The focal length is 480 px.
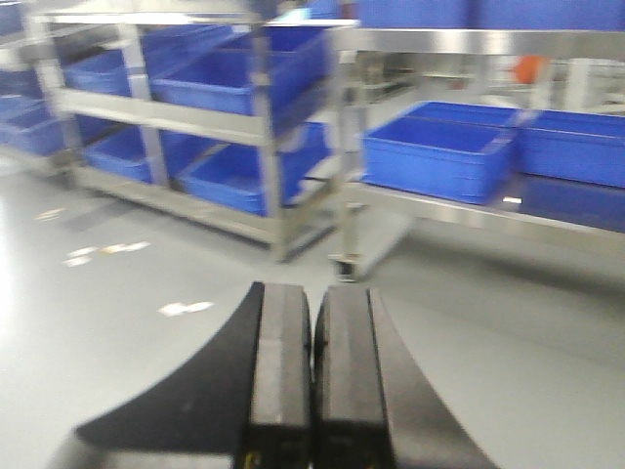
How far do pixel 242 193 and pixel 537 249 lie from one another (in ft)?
3.76

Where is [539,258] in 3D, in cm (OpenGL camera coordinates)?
(86.3, -17.3, -181.5)

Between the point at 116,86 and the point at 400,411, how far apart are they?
7.519 feet

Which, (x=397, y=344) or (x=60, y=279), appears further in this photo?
(x=60, y=279)

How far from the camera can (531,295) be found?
5.271 ft

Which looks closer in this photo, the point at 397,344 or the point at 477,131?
the point at 397,344

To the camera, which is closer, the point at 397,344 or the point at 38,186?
the point at 397,344

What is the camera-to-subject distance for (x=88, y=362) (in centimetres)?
140.3

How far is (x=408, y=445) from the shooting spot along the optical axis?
6.9 cm

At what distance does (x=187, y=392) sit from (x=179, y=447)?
15 millimetres

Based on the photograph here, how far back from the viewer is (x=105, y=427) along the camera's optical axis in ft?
0.21

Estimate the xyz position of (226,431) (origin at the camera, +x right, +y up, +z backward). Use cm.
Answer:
(-1.0, -2.9, -6.5)

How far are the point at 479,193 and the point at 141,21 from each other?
4.327 ft

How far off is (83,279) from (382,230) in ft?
3.93

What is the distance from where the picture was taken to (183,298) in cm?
167.5

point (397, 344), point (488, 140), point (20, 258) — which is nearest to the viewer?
point (397, 344)

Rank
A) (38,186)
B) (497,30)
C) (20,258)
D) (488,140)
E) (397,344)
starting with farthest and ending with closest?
(38,186) > (20,258) > (488,140) > (497,30) > (397,344)

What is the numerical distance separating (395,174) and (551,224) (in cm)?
46.3

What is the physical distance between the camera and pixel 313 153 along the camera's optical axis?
7.027ft

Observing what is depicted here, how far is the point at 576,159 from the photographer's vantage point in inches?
60.99

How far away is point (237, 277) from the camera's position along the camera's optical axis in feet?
5.84

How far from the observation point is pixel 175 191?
2.15 metres

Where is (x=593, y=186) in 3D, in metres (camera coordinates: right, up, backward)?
(0.877, 0.077, -1.505)
